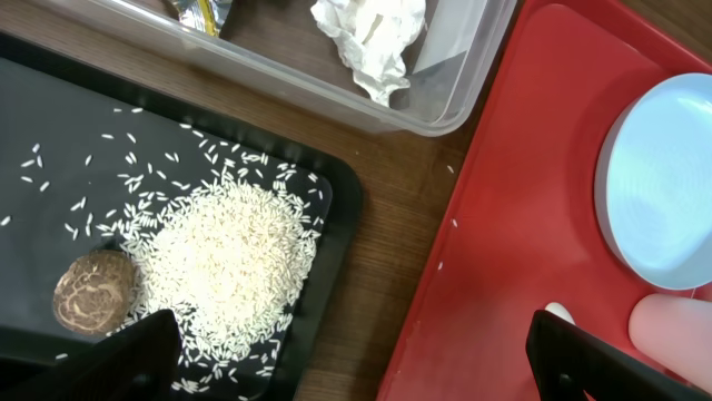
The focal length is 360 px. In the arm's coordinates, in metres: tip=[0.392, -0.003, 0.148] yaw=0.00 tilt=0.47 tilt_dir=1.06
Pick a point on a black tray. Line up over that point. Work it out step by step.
Black tray: pixel (36, 339)
Where the gripper would land: (300, 240)
Error right in the image ≈ -0.156 m
Error up in the image ≈ -0.054 m
Image right, in the arm's axes = (cos(yaw), sin(yaw)) = (cos(0.00), sin(0.00)) = (1.000, 0.000)
Image up, in the arm's axes = (-sin(yaw), cos(yaw)) = (0.000, 1.000)
Move = error right × image right + error up × image up = -0.156 × (1.000, 0.000) + (-0.054) × (0.000, 1.000) = (-0.156, -0.054) m
Target = tip + move = (0.392, -0.003) + (-0.156, -0.054) = (0.236, -0.057) m
Length of the move = √((-0.156)² + (-0.054)²) = 0.165 m
Lined up already (within 0.02 m)? 0.165 ≥ 0.02, so no
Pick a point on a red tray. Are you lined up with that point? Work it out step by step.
Red tray: pixel (525, 256)
Where the gripper would land: (300, 240)
Error right in the image ≈ 0.183 m
Error up in the image ≈ -0.019 m
Image right, in the arm's axes = (cos(yaw), sin(yaw)) = (cos(0.00), sin(0.00)) = (1.000, 0.000)
Image up, in the arm's axes = (-sin(yaw), cos(yaw)) = (0.000, 1.000)
Move = error right × image right + error up × image up = 0.183 × (1.000, 0.000) + (-0.019) × (0.000, 1.000) = (0.183, -0.019) m
Target = tip + move = (0.392, -0.003) + (0.183, -0.019) = (0.575, -0.022) m
Length of the move = √(0.183² + (-0.019)²) = 0.184 m
Lined up (within 0.02 m)? 0.184 ≥ 0.02, so no
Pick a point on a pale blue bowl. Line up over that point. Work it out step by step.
Pale blue bowl: pixel (653, 170)
Where the gripper would land: (300, 240)
Error right in the image ≈ 0.312 m
Error up in the image ≈ 0.053 m
Image right, in the arm's axes = (cos(yaw), sin(yaw)) = (cos(0.00), sin(0.00)) = (1.000, 0.000)
Image up, in the arm's axes = (-sin(yaw), cos(yaw)) = (0.000, 1.000)
Move = error right × image right + error up × image up = 0.312 × (1.000, 0.000) + 0.053 × (0.000, 1.000) = (0.312, 0.053) m
Target = tip + move = (0.392, -0.003) + (0.312, 0.053) = (0.704, 0.050) m
Length of the move = √(0.312² + 0.053²) = 0.316 m
Lined up already (within 0.02 m)? 0.316 ≥ 0.02, so no
